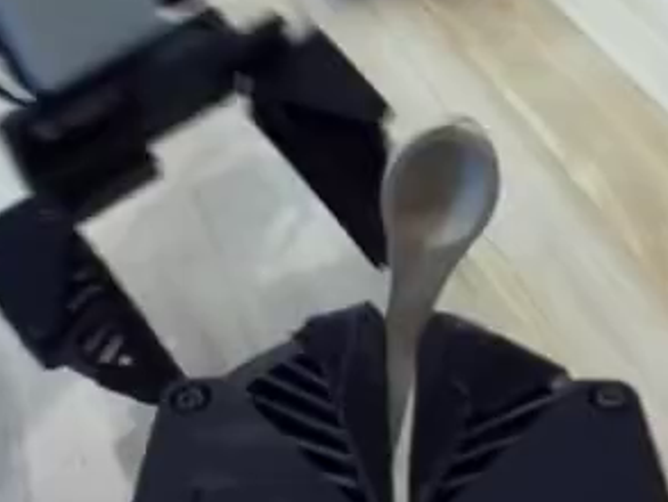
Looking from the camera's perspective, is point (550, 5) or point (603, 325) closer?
point (603, 325)

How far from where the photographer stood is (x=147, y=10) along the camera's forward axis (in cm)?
33.8

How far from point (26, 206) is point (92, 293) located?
4.3 cm

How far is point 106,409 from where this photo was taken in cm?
47.1

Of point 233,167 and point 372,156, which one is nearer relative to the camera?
point 372,156

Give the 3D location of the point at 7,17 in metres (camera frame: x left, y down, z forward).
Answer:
(0.116, -0.084, 0.309)

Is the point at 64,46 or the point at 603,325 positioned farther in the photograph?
the point at 603,325

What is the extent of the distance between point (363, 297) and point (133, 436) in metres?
0.15

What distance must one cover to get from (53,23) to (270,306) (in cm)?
22.9

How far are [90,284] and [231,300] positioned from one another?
7.54 inches

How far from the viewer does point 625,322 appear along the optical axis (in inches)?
18.17

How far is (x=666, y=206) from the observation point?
0.51m

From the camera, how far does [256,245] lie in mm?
540

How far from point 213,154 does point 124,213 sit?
7.6 centimetres

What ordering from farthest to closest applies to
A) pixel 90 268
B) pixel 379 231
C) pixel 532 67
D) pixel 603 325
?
pixel 532 67, pixel 603 325, pixel 379 231, pixel 90 268

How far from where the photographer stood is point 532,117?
0.59 m

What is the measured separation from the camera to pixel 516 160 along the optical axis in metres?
0.56

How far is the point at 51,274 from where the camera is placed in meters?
0.32

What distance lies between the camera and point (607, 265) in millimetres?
491

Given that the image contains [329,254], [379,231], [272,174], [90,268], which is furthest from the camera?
[272,174]

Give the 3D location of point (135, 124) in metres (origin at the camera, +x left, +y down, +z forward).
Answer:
(0.083, -0.053, 0.358)

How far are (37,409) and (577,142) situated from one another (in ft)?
1.25

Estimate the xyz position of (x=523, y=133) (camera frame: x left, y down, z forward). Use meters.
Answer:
(-0.133, -0.082, 0.577)
